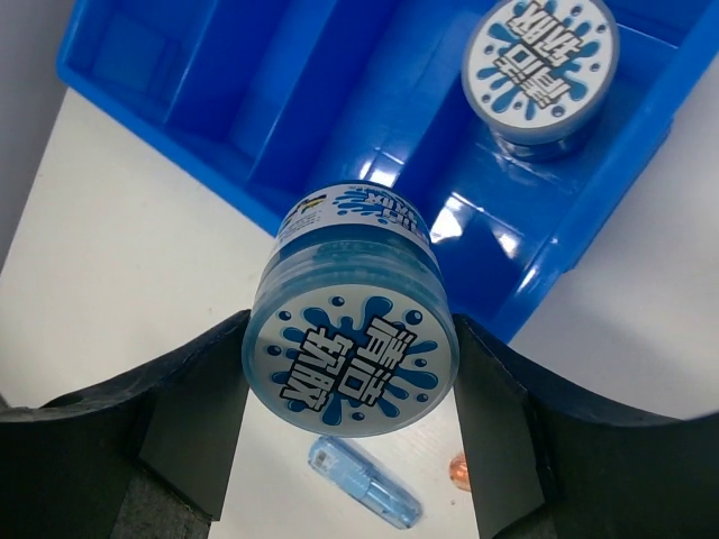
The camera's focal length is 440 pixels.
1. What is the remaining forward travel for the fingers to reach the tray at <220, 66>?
0.22 meters
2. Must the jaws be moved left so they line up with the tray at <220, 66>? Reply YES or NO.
YES
